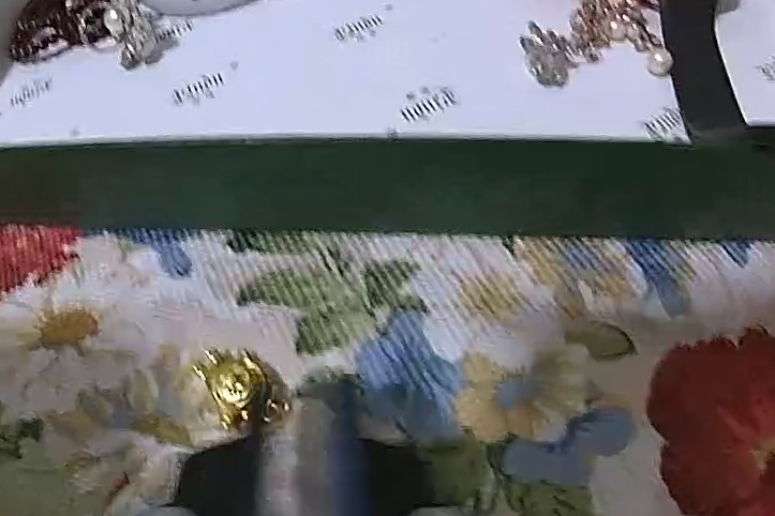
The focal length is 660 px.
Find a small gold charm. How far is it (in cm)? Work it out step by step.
Location: (240, 385)
Edge pixels: (213, 401), (271, 369)
Size in pixels = sqrt((271 - 213)**2 + (401 - 369)**2) = 66 px
True size ~ 1.5 cm
Depth = focal length * true size / size in pixels = 660 * 1.5 / 66 = 15.0 cm
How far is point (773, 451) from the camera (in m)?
0.110
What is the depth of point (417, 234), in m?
0.163
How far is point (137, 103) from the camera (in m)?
0.218
